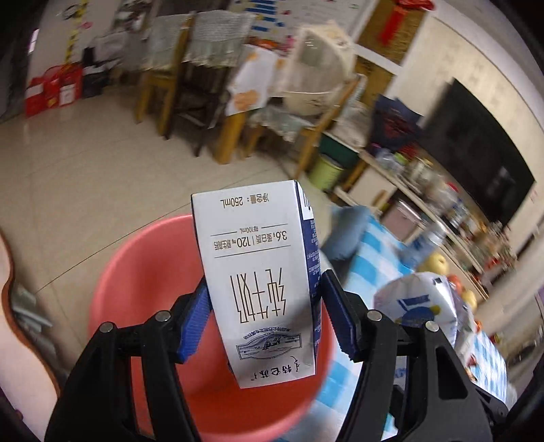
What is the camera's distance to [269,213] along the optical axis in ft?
0.33

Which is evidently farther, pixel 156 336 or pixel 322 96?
pixel 322 96

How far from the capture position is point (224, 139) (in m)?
1.20

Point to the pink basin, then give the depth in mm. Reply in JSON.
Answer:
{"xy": [143, 272], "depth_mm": 172}

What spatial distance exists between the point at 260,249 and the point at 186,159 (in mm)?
1281

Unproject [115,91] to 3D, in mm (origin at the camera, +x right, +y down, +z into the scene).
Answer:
(-1975, -1682, 1739)

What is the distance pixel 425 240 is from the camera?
37.8 cm

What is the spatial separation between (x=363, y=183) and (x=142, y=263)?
1439mm

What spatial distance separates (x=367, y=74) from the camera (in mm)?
1209

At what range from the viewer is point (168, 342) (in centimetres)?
6.1

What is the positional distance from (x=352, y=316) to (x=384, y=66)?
1.83 meters

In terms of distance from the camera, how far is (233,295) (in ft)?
0.32

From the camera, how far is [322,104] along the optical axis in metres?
1.09

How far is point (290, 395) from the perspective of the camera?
13.0 cm

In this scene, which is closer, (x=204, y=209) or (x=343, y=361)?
(x=204, y=209)

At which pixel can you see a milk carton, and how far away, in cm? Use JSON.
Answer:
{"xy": [262, 282], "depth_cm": 10.1}

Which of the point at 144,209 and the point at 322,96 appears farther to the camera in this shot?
the point at 322,96

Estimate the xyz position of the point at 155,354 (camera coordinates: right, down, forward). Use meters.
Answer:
(-0.037, 0.044, 0.051)

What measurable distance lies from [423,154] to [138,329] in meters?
1.81
